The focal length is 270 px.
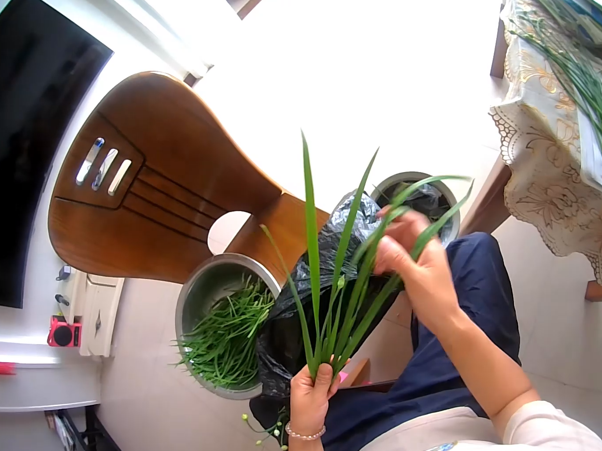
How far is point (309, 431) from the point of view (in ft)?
0.89

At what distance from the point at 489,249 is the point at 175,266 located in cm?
69.5

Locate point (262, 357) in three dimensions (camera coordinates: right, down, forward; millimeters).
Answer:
(-65, 212, 398)

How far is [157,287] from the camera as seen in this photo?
1.45 m

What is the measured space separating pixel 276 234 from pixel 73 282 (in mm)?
1539

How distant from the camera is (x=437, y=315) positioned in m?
0.23

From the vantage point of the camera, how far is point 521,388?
205 millimetres

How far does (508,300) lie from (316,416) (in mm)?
404

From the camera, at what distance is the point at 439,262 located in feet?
0.78

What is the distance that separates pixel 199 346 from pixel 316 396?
439mm

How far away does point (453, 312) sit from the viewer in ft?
0.73

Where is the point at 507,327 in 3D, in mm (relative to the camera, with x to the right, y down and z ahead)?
(372, 178, 358)

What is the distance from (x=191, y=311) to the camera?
2.250 feet

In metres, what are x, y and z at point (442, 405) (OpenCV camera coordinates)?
(0.223, 0.283, 0.315)

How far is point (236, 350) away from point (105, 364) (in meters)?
2.12

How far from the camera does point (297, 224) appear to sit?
67.8 centimetres

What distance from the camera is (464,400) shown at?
1.008 feet
